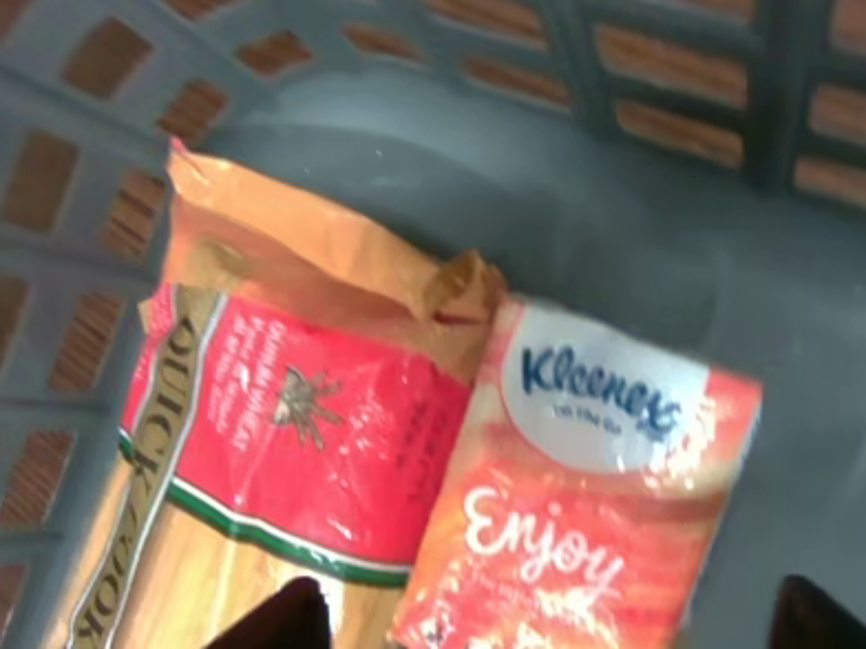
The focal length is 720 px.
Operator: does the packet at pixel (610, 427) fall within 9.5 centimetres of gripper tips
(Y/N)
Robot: Y.
